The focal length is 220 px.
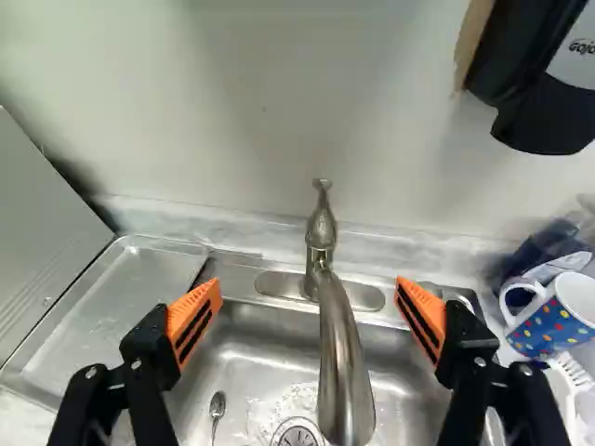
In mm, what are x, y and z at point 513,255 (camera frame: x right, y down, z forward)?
(330, 38, 340)

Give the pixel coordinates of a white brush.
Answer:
(569, 371)

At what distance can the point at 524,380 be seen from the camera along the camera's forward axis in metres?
0.09

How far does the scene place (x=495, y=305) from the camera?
15.91 inches

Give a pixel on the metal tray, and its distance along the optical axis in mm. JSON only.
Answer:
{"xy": [115, 294], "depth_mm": 445}

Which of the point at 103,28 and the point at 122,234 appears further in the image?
the point at 122,234

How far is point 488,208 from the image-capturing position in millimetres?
358

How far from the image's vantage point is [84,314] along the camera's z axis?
0.41 metres

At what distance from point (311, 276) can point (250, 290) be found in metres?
0.15

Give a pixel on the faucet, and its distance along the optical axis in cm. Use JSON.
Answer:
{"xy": [346, 380], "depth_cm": 17.7}

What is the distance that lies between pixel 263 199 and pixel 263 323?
26.3 cm

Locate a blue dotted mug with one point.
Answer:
(556,314)

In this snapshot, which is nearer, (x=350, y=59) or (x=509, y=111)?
(x=509, y=111)

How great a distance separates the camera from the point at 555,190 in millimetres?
310

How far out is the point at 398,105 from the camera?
273 mm

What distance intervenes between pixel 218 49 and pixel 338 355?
358 mm

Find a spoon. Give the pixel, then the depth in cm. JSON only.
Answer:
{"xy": [216, 407], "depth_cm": 47.0}

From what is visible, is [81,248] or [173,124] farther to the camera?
[81,248]

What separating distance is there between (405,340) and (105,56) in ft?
2.10

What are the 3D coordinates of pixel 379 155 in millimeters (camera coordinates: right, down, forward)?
(112, -113, 327)

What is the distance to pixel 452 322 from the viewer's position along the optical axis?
0.12m

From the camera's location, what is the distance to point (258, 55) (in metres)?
0.26
